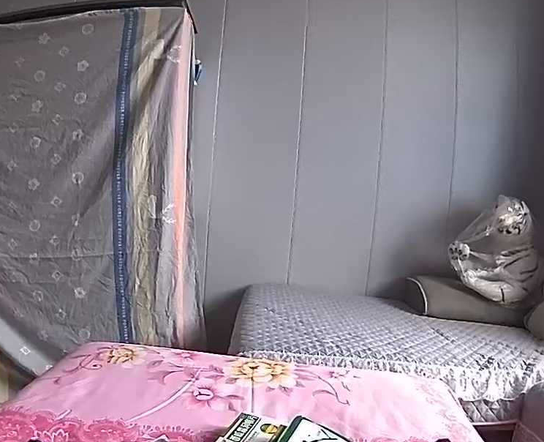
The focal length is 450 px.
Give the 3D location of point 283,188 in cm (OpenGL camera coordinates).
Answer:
(5.4, 15.5, -212.1)

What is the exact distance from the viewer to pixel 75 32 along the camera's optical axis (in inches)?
60.14

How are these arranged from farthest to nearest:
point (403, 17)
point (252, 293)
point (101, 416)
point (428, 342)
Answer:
point (403, 17) → point (252, 293) → point (428, 342) → point (101, 416)

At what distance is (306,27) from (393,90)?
52.2cm

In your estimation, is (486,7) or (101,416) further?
(486,7)

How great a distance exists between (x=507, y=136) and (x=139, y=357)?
217.9 centimetres

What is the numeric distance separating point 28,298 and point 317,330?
110.5 cm

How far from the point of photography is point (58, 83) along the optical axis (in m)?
1.536

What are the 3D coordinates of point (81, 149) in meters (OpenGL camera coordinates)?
(-0.693, 0.288, -1.554)

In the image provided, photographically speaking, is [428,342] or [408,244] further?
[408,244]

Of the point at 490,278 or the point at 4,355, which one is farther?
the point at 490,278

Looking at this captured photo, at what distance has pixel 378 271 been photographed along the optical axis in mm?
2169

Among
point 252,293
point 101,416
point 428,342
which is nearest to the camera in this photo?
point 101,416

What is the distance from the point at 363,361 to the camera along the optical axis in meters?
1.199

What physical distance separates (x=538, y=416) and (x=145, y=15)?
1892 millimetres

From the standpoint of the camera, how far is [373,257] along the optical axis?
2.163 meters

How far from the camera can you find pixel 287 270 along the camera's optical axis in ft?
7.033

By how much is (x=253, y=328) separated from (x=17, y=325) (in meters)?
0.963

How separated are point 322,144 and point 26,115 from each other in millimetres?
1308

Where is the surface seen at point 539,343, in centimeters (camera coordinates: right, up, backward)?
(113.0, -44.8, -158.7)

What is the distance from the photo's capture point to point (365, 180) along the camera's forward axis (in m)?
2.141

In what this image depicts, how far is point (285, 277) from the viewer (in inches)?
84.47

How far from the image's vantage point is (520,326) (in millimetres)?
1873
